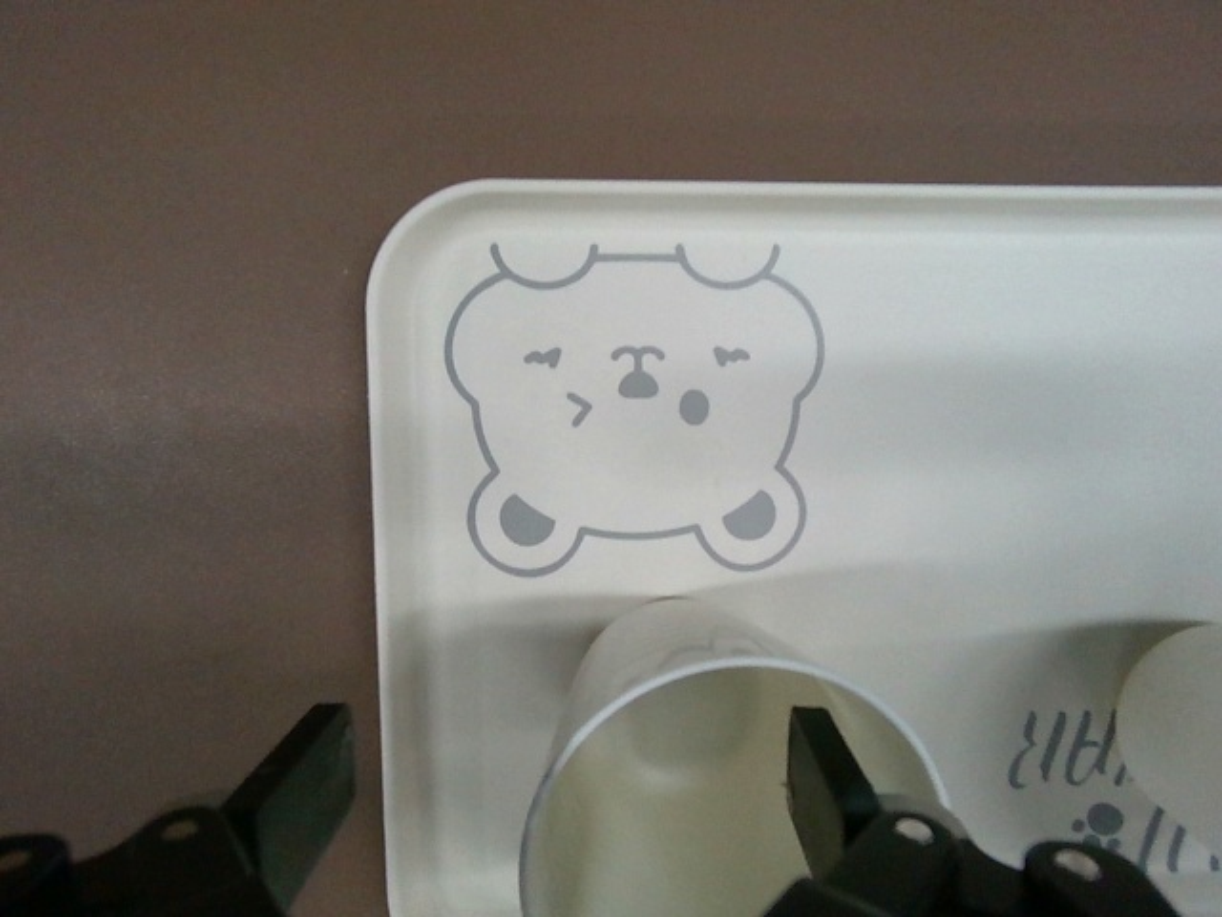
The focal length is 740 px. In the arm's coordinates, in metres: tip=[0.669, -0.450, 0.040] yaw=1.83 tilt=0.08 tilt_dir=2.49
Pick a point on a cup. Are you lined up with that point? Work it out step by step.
Cup: pixel (659, 810)
Going straight down, the gripper lands at: (570, 683)
Error right in the image ≈ 0.024 m
Error up in the image ≈ -0.034 m
Image right, in the arm's axes = (cos(yaw), sin(yaw)) = (cos(1.83), sin(1.83)) = (-0.256, 0.967)
Image up, in the arm's axes = (-sin(yaw), cos(yaw)) = (-0.967, -0.256)
Move = error right × image right + error up × image up = 0.024 × (-0.256, 0.967) + (-0.034) × (-0.967, -0.256) = (0.027, 0.032) m
New position = tip + move = (0.669, -0.450) + (0.027, 0.032) = (0.696, -0.418) m
Length of the move = √(0.027² + 0.032²) = 0.042 m
Lined up (within 0.02 m)? 0.042 ≥ 0.02, so no
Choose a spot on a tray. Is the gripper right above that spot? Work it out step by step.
Tray: pixel (905, 425)
Going straight down, the gripper lands at: (570, 683)
Error right in the image ≈ 0.096 m
Error up in the image ≈ 0.071 m
Image right, in the arm's axes = (cos(yaw), sin(yaw)) = (cos(1.83), sin(1.83)) = (-0.256, 0.967)
Image up, in the arm's axes = (-sin(yaw), cos(yaw)) = (-0.967, -0.256)
Move = error right × image right + error up × image up = 0.096 × (-0.256, 0.967) + 0.071 × (-0.967, -0.256) = (-0.093, 0.075) m
New position = tip + move = (0.669, -0.450) + (-0.093, 0.075) = (0.576, -0.375) m
Length of the move = √((-0.093)² + 0.075²) = 0.119 m
Lined up (within 0.02 m)? 0.119 ≥ 0.02, so no
